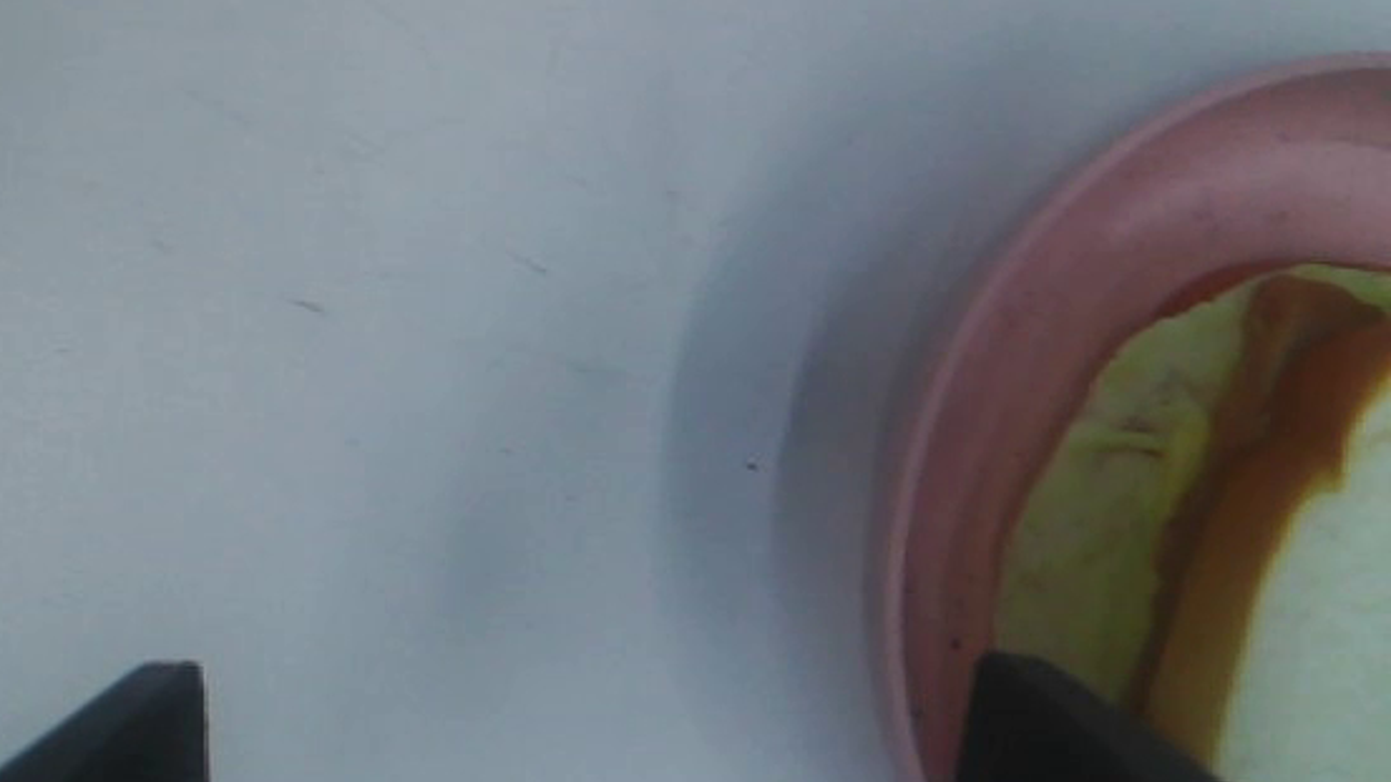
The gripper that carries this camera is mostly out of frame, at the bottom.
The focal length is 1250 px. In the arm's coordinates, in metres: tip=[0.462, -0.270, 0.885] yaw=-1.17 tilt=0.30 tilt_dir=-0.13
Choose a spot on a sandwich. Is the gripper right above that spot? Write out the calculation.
Sandwich: pixel (1319, 622)
Where the gripper would land: (466, 507)
Error right in the picture ≈ 0.146 m
Error up in the picture ≈ -0.013 m
Picture right, in the arm's axes = (cos(yaw), sin(yaw)) = (cos(-1.17), sin(-1.17)) = (0.390, -0.921)
Picture up, in the arm's axes = (-sin(yaw), cos(yaw)) = (0.921, 0.390)
Move = error right * picture right + error up * picture up = 0.146 * (0.390, -0.921) + (-0.013) * (0.921, 0.390) = (0.045, -0.140) m
New position = tip + move = (0.462, -0.270) + (0.045, -0.140) = (0.507, -0.410) m
Distance to move = sqrt(0.045^2 + (-0.140)^2) = 0.147 m
Lined up (within 0.02 m)? 0.147 >= 0.02, so no
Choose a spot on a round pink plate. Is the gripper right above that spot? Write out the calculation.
Round pink plate: pixel (984, 385)
Where the gripper would land: (466, 507)
Error right in the picture ≈ 0.103 m
Error up in the picture ≈ 0.026 m
Picture right, in the arm's axes = (cos(yaw), sin(yaw)) = (cos(-1.17), sin(-1.17)) = (0.390, -0.921)
Picture up, in the arm's axes = (-sin(yaw), cos(yaw)) = (0.921, 0.390)
Move = error right * picture right + error up * picture up = 0.103 * (0.390, -0.921) + 0.026 * (0.921, 0.390) = (0.064, -0.085) m
New position = tip + move = (0.462, -0.270) + (0.064, -0.085) = (0.526, -0.355) m
Distance to move = sqrt(0.064^2 + (-0.085)^2) = 0.106 m
Lined up (within 0.02 m)? 0.106 >= 0.02, so no
